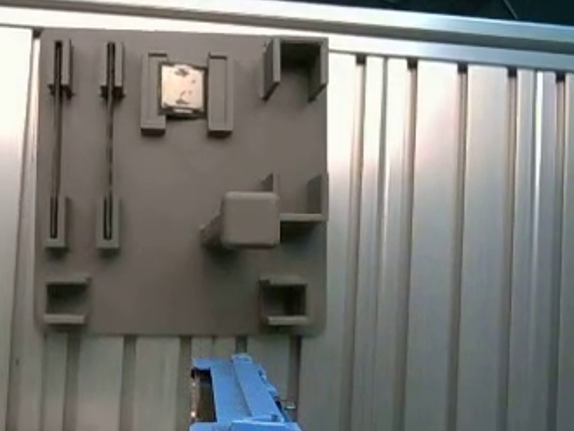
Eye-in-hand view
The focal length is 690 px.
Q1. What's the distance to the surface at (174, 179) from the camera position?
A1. Roughly 487 mm from the viewpoint.

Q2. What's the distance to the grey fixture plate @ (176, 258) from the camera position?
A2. Roughly 482 mm from the viewpoint.

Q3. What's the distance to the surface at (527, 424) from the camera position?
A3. Roughly 530 mm from the viewpoint.

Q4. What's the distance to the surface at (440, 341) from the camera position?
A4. Roughly 524 mm from the viewpoint.

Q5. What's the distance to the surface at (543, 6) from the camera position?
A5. Roughly 1520 mm from the viewpoint.

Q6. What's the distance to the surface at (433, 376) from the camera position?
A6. Roughly 520 mm from the viewpoint.

